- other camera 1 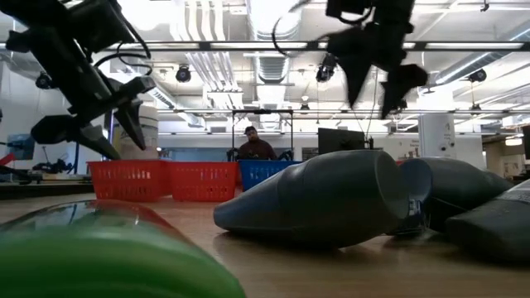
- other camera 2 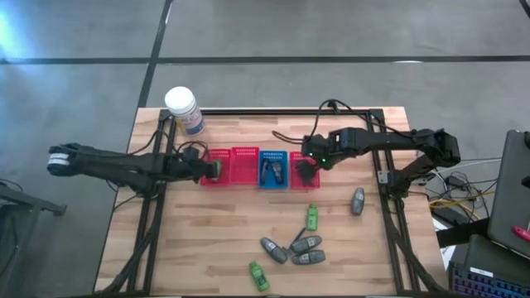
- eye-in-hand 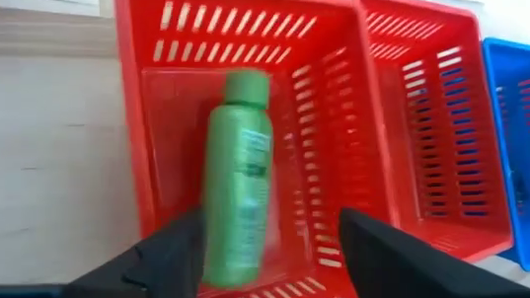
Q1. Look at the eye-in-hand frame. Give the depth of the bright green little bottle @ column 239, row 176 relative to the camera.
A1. 14.2 centimeters

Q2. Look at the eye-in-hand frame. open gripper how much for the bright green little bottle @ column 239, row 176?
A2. 3.0 centimeters

